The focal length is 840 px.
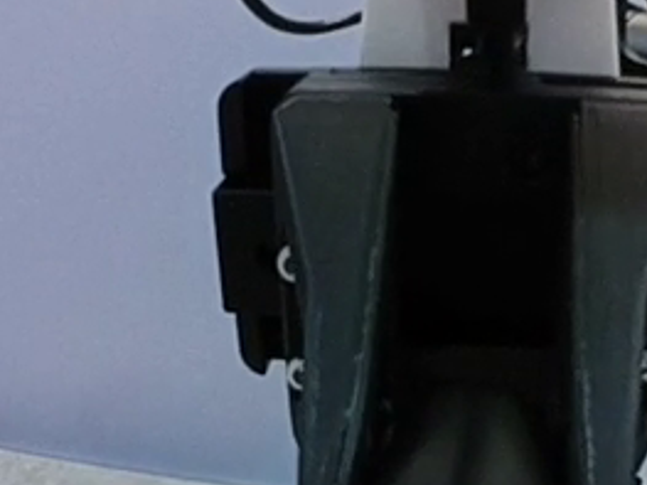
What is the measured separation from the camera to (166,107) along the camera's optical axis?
0.80 metres

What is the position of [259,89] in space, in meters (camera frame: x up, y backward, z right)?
(0.028, -0.156, -0.012)

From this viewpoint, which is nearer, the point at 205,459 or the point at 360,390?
the point at 360,390

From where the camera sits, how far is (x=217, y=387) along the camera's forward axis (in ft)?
2.85

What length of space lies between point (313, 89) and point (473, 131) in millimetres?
28

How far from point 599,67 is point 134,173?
2.360ft

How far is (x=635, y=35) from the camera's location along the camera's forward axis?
25.2 centimetres

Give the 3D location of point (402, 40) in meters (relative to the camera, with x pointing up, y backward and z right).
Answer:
(0.038, -0.153, 0.014)

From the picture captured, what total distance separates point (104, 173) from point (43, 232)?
0.10m

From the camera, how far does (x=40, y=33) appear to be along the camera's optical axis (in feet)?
2.65

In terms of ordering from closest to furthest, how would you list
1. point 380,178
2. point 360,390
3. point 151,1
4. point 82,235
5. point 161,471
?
1. point 360,390
2. point 380,178
3. point 151,1
4. point 82,235
5. point 161,471

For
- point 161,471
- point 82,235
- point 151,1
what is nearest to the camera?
point 151,1

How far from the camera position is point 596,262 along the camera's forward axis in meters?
0.10

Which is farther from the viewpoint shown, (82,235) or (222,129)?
(82,235)

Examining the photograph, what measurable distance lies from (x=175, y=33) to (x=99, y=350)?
345 mm

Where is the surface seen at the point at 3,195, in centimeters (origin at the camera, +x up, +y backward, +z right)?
(5.2, -86.2, -34.6)

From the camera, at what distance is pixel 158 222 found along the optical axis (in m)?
0.83

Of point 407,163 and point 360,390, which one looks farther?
point 407,163

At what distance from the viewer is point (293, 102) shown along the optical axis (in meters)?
0.13

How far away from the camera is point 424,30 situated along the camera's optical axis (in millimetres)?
149

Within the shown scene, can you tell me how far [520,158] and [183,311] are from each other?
74.5cm

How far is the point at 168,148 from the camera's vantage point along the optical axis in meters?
0.81

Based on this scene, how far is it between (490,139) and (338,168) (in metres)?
0.03
